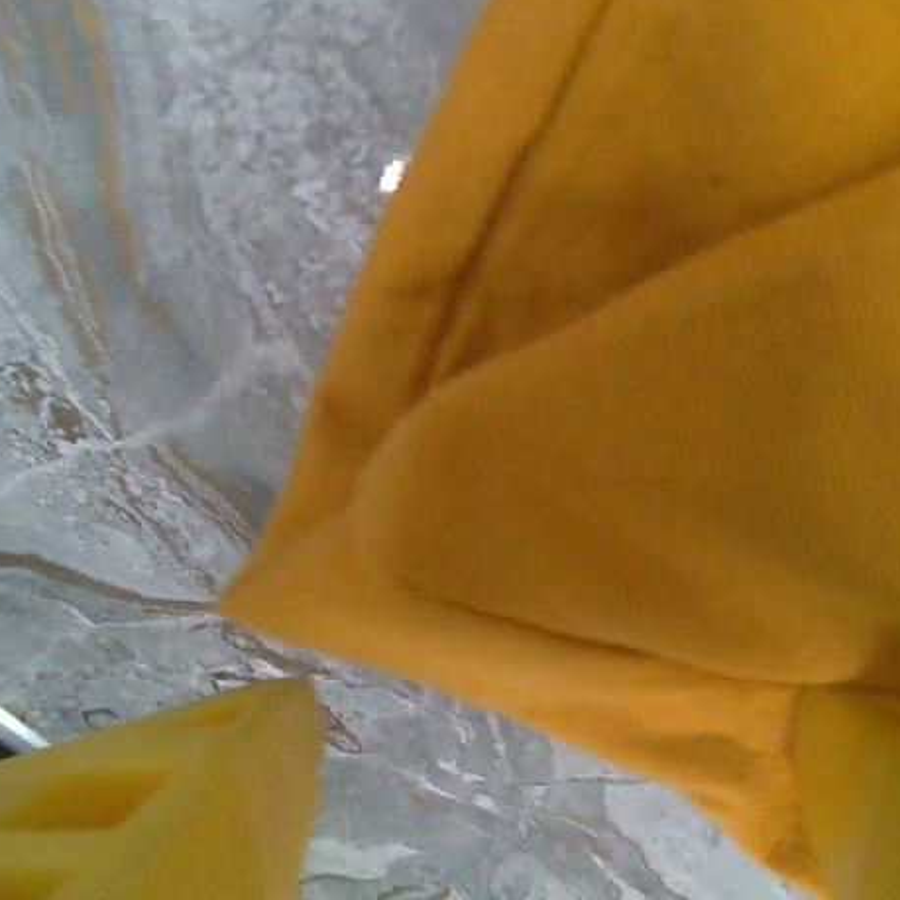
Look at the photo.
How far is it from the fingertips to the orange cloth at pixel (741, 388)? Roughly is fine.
approx 0.05m
